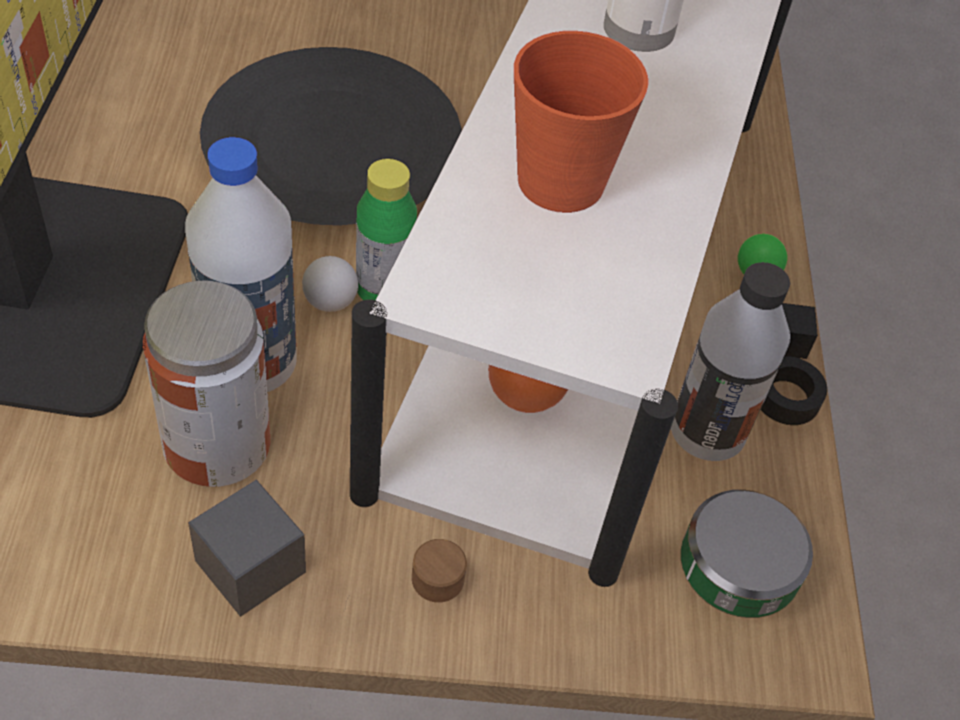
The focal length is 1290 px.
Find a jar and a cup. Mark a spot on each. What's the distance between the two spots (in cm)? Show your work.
Jar: pixel (208, 382), depth: about 80.5 cm
Cup: pixel (565, 143), depth: about 75.9 cm
Difference across the image: about 26.0 cm
Depth difference = 80.5 - 75.9 = 4.6 cm
Total distance = sqrt(difference across the image^2 + depth difference^2) = sqrt(26.0^2 + 4.6^2) = 26.4 cm
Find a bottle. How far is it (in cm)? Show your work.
Pixel: (247, 248)
Edges: (190, 267), (292, 262)
Size in pixels = sqrt((292 - 190)^2 + (267 - 262)^2) = 102 px
True size: about 6.7 cm
Distance from the camera = focal length * true size / size in pixels = 1290 * 6.7 / 102 = 84.7 cm
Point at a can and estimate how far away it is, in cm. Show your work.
Pixel: (746, 553)
Edges: (689, 525), (803, 582)
Size in pixels = sqrt((803 - 689)^2 + (582 - 525)^2) = 127 px
True size: about 8.3 cm
Distance from the camera = focal length * true size / size in pixels = 1290 * 8.3 / 127 = 84.3 cm
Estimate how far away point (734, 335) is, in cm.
85.5
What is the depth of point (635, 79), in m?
0.779
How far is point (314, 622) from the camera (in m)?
0.846
